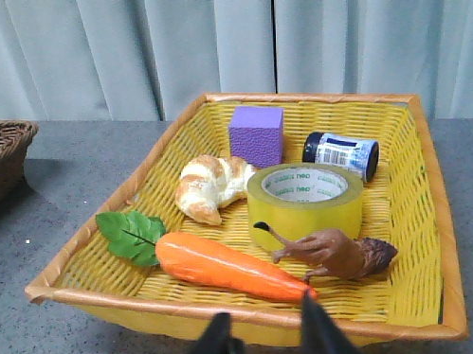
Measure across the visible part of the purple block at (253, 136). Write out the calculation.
Real size ≈ 6.0 cm
Edge pixels: (229, 136), (281, 137)
Size in the image = √((281 - 229)² + (137 - 136)²) = 52 px
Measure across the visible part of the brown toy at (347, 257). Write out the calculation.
Real size ≈ 10.0 cm
Edge pixels: (273, 251), (390, 261)
Size in the image = √((390 - 273)² + (261 - 251)²) = 117 px
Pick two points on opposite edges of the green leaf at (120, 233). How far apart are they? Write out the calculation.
Real size ≈ 4.8 cm
Edge pixels: (99, 229), (156, 242)
Size in the image = √((156 - 99)² + (242 - 229)²) = 58 px
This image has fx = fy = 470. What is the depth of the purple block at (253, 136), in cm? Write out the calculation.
Depth = focal length × real size / size in the image = 470 × 6.0 / 52 = 54.2 cm
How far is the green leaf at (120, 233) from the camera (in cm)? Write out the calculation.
Depth = focal length × real size / size in the image = 470 × 4.8 / 58 = 38.9 cm
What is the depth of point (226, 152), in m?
0.611
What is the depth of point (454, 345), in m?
0.350
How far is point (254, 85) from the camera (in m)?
0.712
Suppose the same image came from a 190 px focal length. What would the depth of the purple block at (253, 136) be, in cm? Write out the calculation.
Depth = focal length × real size / size in the image = 190 × 6.0 / 52 = 21.9 cm
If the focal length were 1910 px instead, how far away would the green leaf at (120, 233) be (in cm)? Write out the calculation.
Depth = focal length × real size / size in the image = 1910 × 4.8 / 58 = 158.1 cm
